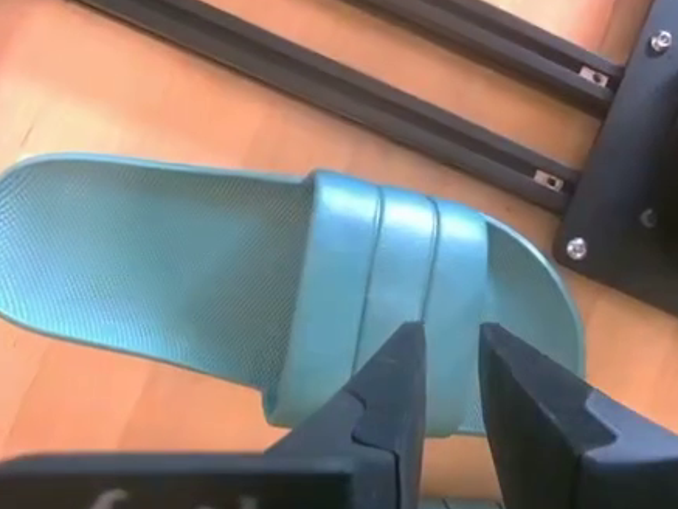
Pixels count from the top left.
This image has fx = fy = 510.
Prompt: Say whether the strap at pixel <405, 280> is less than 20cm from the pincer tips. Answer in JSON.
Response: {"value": true}

